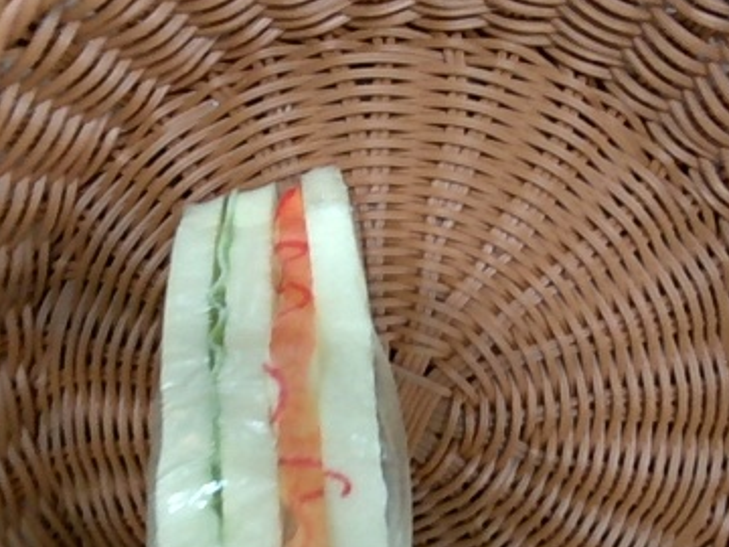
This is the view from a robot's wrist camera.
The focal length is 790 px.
How much distance separates the camera from the spot at [410, 126]? Answer in a sentence.
The image puts the spot at [410, 126] at a depth of 22.5 cm.

9 cm — is the sandwich near [280, 527] closer than that to the camera? Reply YES or NO.
NO

Depth estimate for the spot at [442, 140], please. Answer in a sentence.
In camera coordinates, the spot at [442, 140] has a depth of 22.5 cm.

Is the basket near [659, 264] more than 36 cm from where the picture was taken? Reply YES or NO.
NO

